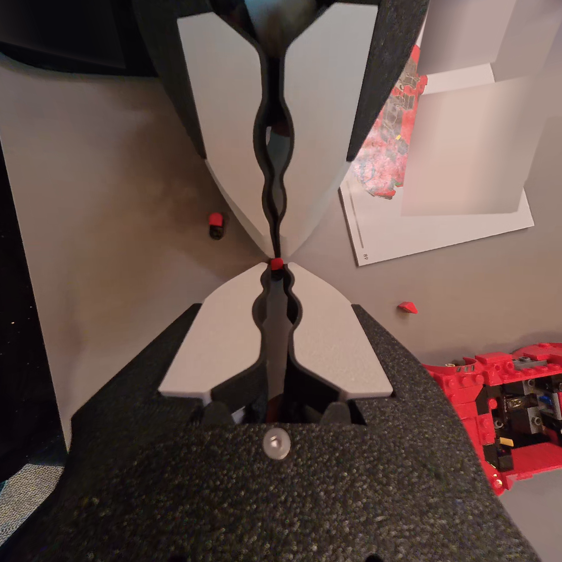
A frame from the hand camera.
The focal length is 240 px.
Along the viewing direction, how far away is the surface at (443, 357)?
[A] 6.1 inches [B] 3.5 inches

A

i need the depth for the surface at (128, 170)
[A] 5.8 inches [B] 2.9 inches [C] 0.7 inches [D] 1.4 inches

A

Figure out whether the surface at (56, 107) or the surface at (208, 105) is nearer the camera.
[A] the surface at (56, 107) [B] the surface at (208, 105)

B

